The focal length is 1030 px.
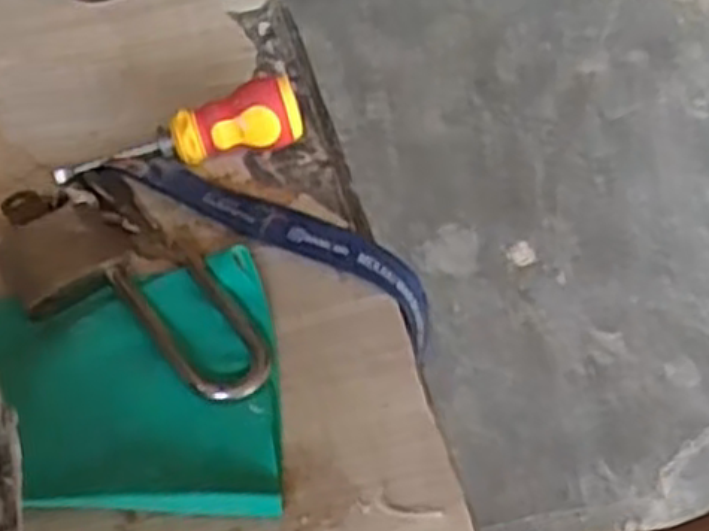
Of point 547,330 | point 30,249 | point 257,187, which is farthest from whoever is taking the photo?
point 547,330

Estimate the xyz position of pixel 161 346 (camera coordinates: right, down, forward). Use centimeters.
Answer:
(-8.2, 3.4, 43.1)

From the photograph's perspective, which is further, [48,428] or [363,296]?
[363,296]

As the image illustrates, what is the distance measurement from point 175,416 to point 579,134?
2.739 feet

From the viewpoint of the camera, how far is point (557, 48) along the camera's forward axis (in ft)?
4.055

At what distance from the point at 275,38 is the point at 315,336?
196mm

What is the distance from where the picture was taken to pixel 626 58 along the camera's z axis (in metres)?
1.227

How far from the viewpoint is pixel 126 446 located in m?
0.403

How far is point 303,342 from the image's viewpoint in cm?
43.8

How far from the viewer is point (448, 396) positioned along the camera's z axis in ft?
3.167

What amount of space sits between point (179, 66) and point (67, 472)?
24.0 centimetres

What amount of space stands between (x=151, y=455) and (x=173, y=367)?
41 millimetres

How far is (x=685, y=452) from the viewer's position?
932 millimetres

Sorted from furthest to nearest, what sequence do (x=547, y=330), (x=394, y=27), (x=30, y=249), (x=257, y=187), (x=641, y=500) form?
(x=394, y=27), (x=547, y=330), (x=641, y=500), (x=257, y=187), (x=30, y=249)

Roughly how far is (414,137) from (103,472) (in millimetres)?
805

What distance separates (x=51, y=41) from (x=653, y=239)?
2.300ft

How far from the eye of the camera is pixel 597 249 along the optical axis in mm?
1062

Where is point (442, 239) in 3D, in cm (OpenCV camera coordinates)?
(9.2, -2.7, 107.7)

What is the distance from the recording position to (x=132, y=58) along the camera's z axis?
0.546m

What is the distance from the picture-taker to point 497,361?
0.986m

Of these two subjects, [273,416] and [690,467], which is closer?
[273,416]

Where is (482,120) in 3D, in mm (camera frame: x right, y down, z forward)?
(144, -164, 1165)

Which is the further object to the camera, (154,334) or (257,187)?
(257,187)
